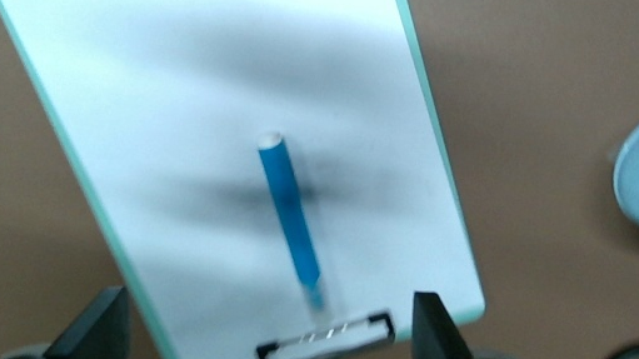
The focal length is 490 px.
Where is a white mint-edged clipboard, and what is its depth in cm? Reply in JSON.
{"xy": [216, 75], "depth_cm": 28.5}
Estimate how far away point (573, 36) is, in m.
0.281
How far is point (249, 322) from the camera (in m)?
0.327
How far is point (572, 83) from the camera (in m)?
0.288
